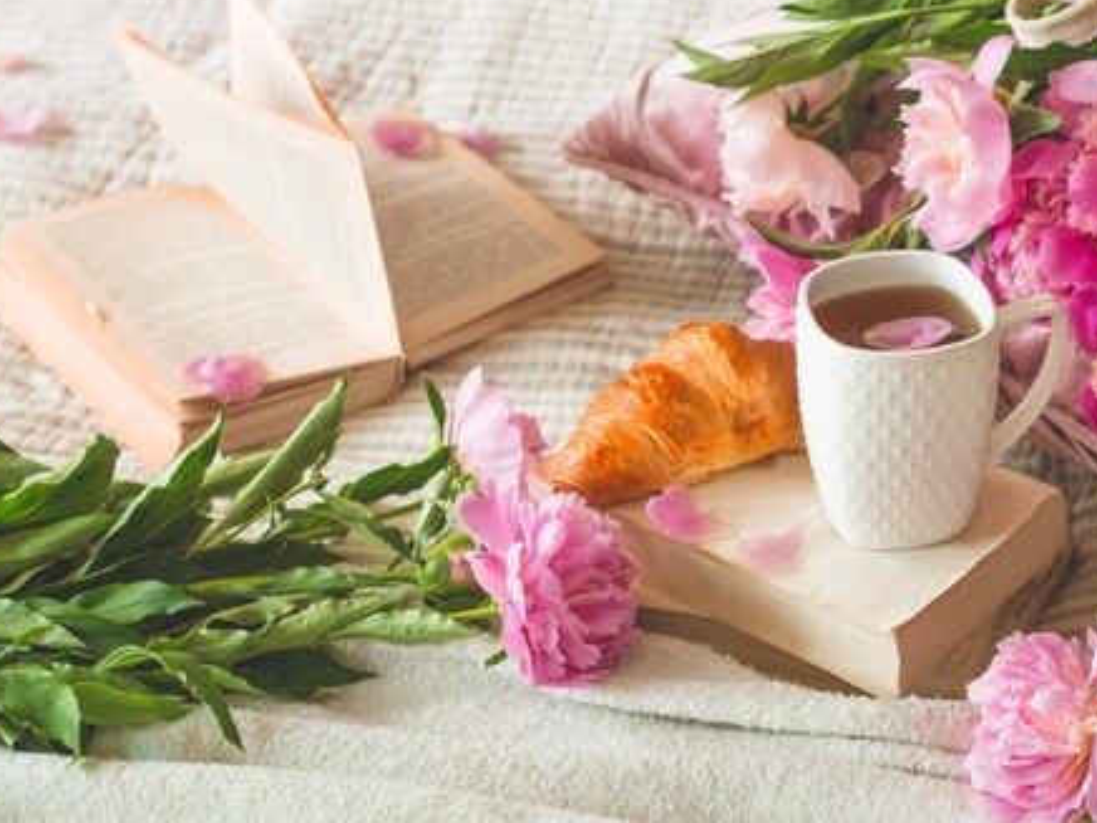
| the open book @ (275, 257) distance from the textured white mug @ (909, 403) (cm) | 42 |
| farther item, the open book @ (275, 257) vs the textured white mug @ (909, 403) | open book |
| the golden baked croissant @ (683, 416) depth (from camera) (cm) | 121 |
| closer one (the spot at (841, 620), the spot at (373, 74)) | spot at (841, 620) |
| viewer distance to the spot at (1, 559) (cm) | 115 |
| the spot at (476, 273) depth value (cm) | 144 |
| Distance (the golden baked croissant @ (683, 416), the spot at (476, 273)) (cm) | 26 |
